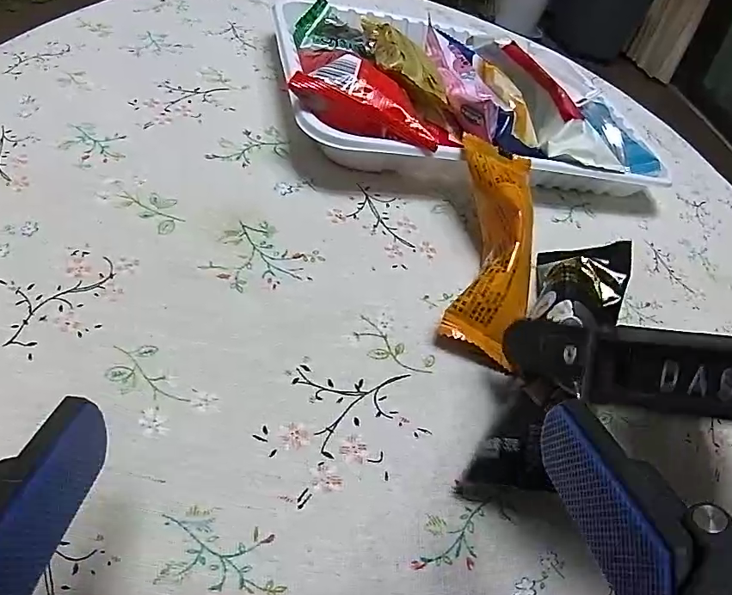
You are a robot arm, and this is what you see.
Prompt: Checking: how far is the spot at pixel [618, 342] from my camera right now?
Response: 0.164 metres.

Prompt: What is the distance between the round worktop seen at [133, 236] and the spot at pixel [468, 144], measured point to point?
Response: 0.169 metres.

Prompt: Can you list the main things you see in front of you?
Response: I see a round table with a floral cloth, a white tray of colourful wrapped packets, an orange packet, a black packet, and a black arm-like part with white letters.

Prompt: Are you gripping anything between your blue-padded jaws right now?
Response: No, the jaws are open

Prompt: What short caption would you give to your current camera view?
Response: Wrapped packets on a flowery tablecloth

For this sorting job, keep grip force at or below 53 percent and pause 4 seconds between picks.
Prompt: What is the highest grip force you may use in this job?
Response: 53 percent

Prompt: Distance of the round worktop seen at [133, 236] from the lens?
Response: 0.212 metres.

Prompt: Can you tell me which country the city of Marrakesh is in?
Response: Morocco

